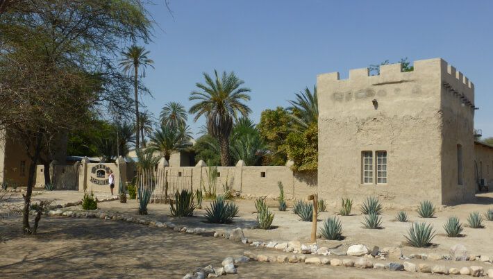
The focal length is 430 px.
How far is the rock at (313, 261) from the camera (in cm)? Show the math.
Endpoints: (304, 260), (321, 260)
Physical size ≈ 31.7 cm
Size in the image = 321 - 304 = 17 px
Depth = focal length * physical size / size in the image = 430 * 31.7 / 17 = 801.8 cm
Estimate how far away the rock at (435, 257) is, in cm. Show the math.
Endpoints: (427, 256), (442, 257)
Physical size ≈ 31.2 cm
Size in the image = sqrt((442 - 427)^2 + (257 - 256)^2) = 15 px
Depth = focal length * physical size / size in the image = 430 * 31.2 / 15 = 894.4 cm
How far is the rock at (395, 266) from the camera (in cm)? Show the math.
Endpoints: (386, 266), (404, 266)
Physical size ≈ 31.0 cm
Size in the image = 404 - 386 = 18 px
Depth = focal length * physical size / size in the image = 430 * 31.0 / 18 = 740.6 cm
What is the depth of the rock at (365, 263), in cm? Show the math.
Endpoints: (354, 262), (373, 264)
Physical size ≈ 34.5 cm
Size in the image = sqrt((373 - 354)^2 + (264 - 262)^2) = 19 px
Depth = focal length * physical size / size in the image = 430 * 34.5 / 19 = 780.8 cm
